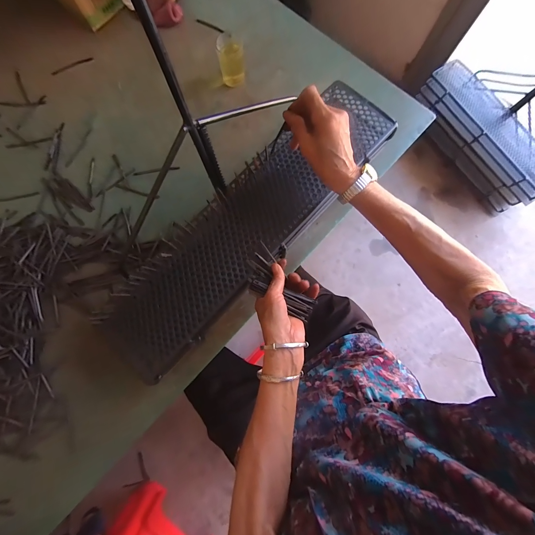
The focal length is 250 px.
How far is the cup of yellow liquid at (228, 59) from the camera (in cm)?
54.4
